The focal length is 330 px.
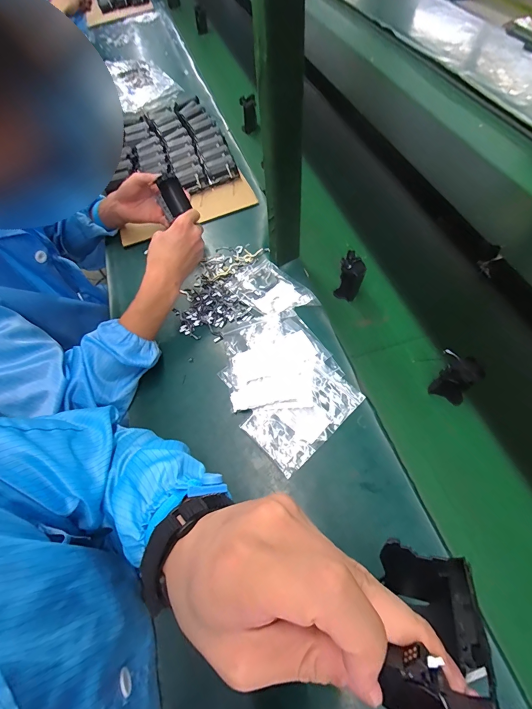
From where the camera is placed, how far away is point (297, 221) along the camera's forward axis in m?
0.520

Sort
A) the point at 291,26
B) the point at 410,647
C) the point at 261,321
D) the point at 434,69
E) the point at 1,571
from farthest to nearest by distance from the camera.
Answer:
the point at 434,69
the point at 261,321
the point at 291,26
the point at 1,571
the point at 410,647

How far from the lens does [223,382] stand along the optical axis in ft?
1.636

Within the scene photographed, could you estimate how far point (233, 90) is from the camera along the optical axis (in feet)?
3.113

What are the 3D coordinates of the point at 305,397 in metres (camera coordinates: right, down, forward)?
(0.057, 0.061, 0.469)

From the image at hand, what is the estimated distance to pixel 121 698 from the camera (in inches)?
10.63

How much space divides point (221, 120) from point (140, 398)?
0.720m

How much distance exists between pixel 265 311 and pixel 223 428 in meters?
0.202

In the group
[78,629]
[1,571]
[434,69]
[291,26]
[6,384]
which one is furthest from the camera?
[434,69]

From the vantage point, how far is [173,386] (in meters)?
0.504

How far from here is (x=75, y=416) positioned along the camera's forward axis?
36.2 centimetres

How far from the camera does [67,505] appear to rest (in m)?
0.288

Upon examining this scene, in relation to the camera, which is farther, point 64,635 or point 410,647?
point 64,635

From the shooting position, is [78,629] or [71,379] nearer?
[78,629]

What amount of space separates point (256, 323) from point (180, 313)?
0.138 meters

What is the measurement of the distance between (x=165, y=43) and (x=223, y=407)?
1.316 metres

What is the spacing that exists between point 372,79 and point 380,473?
110.2 cm

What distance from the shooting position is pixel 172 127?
30.76 inches

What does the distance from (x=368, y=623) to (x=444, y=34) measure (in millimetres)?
1696

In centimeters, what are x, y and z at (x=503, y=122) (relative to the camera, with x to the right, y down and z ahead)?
(57.0, -55.7, 78.8)

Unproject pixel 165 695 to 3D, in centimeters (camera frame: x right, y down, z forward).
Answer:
(-10.3, 34.9, 33.9)

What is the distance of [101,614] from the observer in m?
0.276
